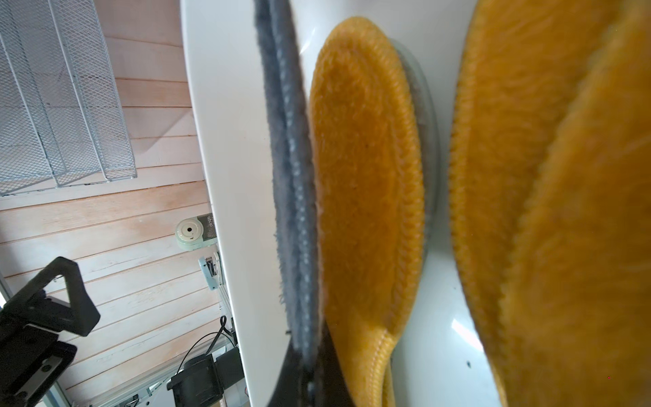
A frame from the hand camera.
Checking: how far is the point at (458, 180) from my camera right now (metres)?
Roughly 0.070 metres from the viewpoint.
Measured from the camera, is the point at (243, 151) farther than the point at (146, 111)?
No
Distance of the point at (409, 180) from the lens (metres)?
The point at (409, 180) sits about 0.065 metres away.
